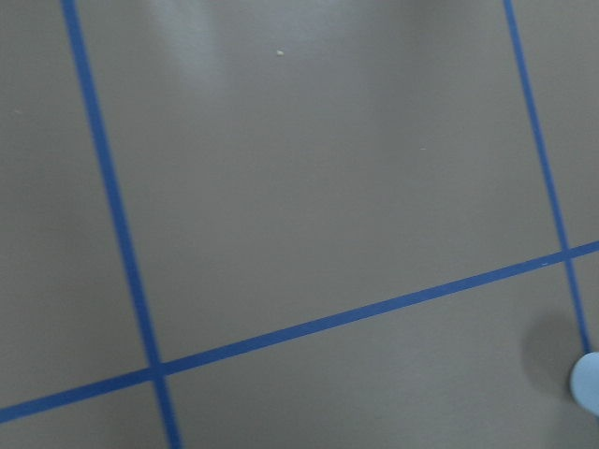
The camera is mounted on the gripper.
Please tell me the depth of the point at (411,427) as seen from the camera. Maybe 38.5cm.
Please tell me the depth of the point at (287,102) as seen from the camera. Maybe 36.7cm.
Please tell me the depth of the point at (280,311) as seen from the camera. Maybe 35.9cm.
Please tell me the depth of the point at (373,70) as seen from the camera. Maybe 38.8cm.
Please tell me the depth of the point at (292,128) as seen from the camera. Maybe 36.7cm.
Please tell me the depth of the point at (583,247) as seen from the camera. Maybe 43.9cm.
